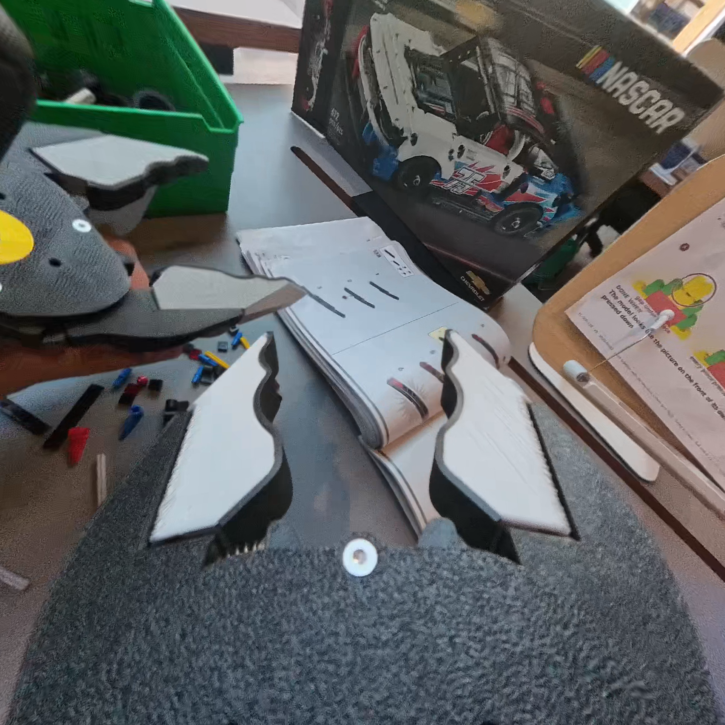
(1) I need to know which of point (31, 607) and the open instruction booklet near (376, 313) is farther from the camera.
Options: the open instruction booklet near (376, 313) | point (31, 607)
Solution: the open instruction booklet near (376, 313)
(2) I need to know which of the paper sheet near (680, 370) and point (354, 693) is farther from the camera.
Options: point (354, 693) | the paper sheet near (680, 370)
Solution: the paper sheet near (680, 370)
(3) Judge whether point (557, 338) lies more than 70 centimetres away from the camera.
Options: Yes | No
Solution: No
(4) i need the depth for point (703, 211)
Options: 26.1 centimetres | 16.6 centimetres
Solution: 26.1 centimetres
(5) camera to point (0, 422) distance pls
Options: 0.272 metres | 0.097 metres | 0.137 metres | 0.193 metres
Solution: 0.193 metres
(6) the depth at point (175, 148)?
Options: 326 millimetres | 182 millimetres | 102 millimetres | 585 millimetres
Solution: 182 millimetres
